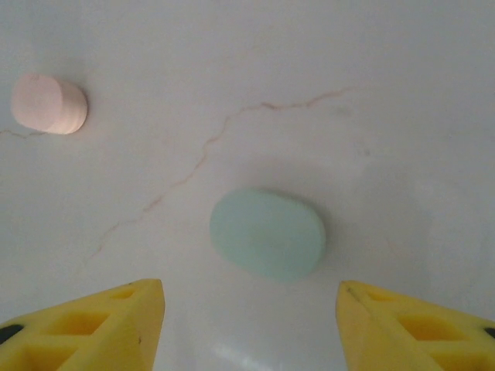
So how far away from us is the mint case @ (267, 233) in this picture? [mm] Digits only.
148
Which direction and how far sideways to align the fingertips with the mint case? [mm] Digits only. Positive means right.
+8
